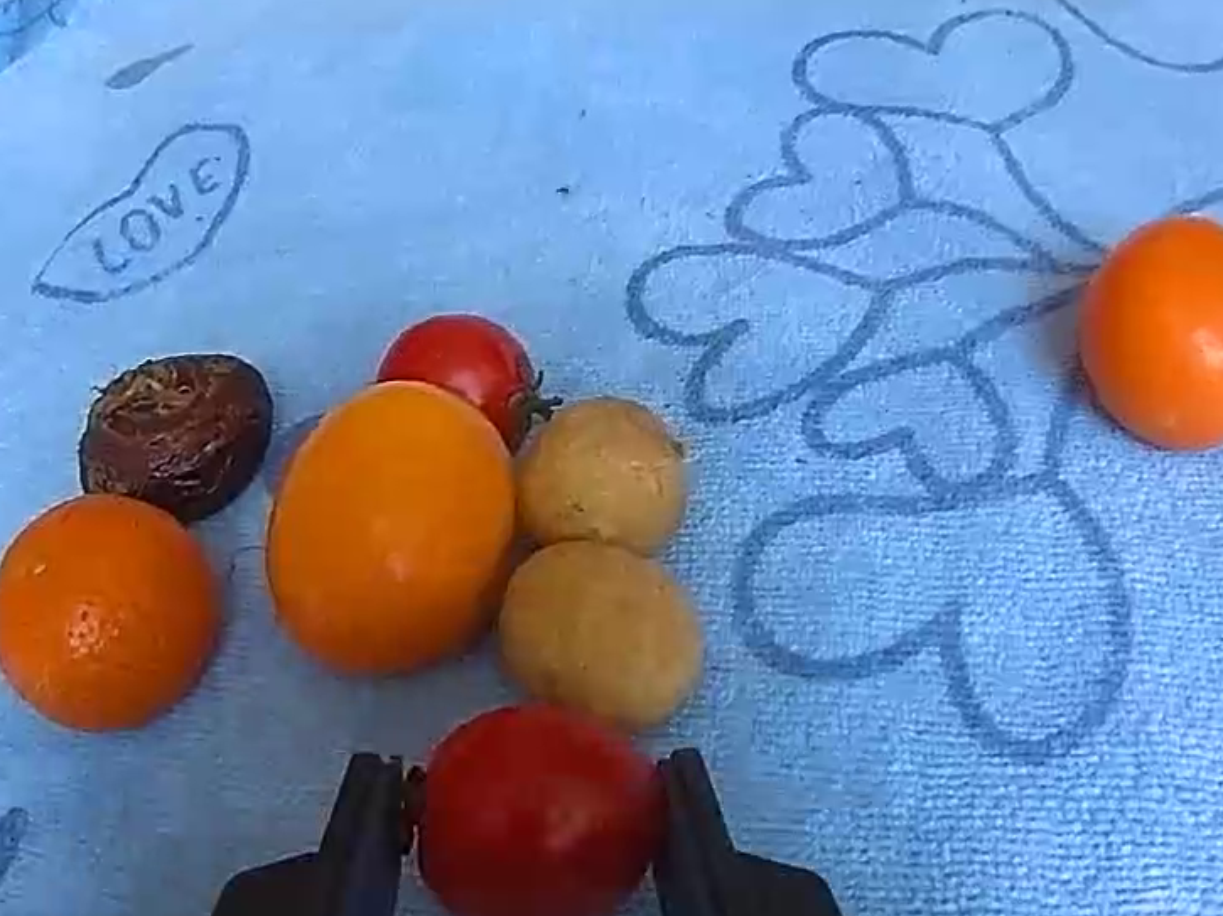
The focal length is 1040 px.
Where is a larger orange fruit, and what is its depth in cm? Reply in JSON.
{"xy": [388, 535], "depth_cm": 14.4}
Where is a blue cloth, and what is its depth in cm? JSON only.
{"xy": [876, 48], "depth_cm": 24.4}
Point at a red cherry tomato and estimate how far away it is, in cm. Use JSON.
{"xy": [538, 808], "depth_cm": 10.7}
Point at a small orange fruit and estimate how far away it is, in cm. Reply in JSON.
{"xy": [98, 587], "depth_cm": 14.9}
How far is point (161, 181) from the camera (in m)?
0.29
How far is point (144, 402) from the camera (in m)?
0.19
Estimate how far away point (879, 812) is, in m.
0.13
